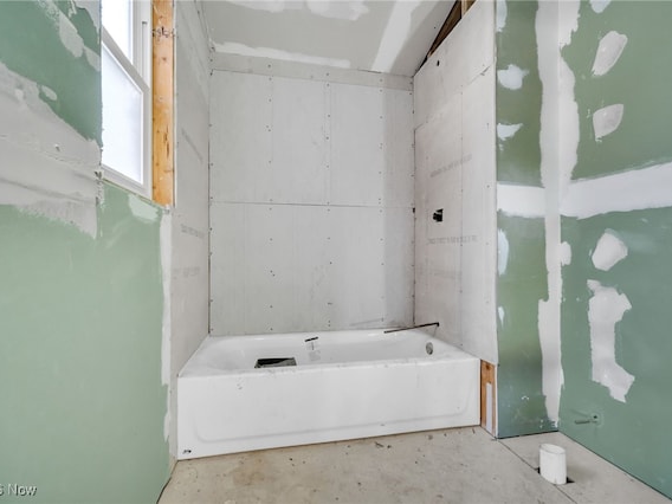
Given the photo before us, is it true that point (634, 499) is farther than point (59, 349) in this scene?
Yes

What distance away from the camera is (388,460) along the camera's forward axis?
5.33 feet

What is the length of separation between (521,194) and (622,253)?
1.79 feet

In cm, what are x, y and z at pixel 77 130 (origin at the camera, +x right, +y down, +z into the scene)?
(-59, -28, 82)

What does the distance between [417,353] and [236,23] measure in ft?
8.45

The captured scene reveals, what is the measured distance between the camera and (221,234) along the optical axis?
2.60m

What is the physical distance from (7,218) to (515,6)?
2374mm

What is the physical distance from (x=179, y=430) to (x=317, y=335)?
1.05 meters

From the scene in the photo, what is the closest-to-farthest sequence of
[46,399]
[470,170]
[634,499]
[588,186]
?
[46,399] < [634,499] < [588,186] < [470,170]

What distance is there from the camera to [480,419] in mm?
1929

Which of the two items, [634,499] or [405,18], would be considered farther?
[405,18]

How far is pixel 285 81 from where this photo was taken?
2.69 m

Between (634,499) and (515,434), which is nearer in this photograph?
(634,499)

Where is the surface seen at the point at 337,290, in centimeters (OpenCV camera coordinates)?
(2, 31, 276)

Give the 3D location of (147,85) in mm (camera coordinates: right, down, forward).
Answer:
(-796, -704, 1486)

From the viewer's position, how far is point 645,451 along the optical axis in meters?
1.42

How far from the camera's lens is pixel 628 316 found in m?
1.50

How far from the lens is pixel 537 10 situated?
1.89 m

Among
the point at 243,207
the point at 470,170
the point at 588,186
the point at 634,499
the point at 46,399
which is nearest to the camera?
the point at 46,399

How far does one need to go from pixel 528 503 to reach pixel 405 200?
2105 mm

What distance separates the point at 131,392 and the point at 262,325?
1544 mm

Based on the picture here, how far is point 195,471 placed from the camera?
5.14 feet

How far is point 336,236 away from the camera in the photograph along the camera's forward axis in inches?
109
